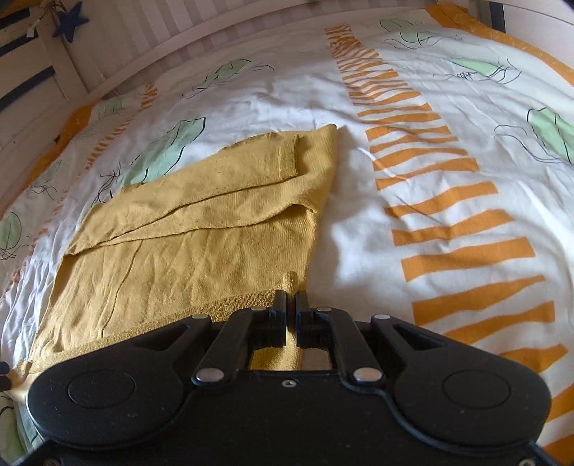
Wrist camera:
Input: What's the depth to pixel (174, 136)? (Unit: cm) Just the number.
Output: 52.4
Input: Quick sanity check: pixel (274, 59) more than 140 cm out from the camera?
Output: nope
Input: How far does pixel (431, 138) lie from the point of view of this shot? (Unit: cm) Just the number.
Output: 23.4
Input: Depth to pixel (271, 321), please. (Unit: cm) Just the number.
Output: 9.8
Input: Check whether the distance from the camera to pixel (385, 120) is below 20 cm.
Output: nope
